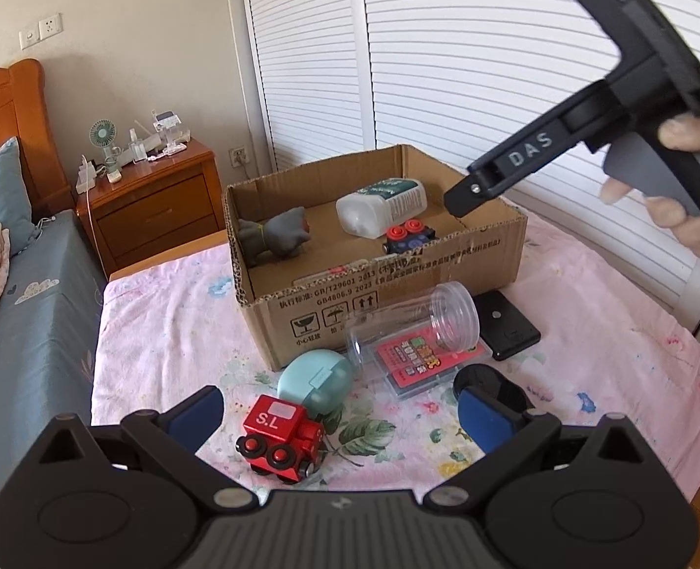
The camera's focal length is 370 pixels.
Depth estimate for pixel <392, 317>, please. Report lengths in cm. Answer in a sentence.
Seen from the camera, pixel <392, 317> lies at a depth of 25.6 centimeters.
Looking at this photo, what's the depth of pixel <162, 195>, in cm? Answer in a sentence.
Pixel <162, 195> appears at a camera distance of 101.5 centimeters.
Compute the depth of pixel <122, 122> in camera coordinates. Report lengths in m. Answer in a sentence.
The range from the camera to pixel <122, 122> is 1.107 meters.
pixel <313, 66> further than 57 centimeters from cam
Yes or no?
Yes.
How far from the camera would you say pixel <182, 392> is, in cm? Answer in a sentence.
Pixel <182, 392> lies at roughly 27.9 centimeters from the camera.
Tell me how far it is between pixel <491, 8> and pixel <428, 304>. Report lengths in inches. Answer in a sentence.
Pixel <491, 8> and pixel <428, 304> sit about 21.0 inches from each other.
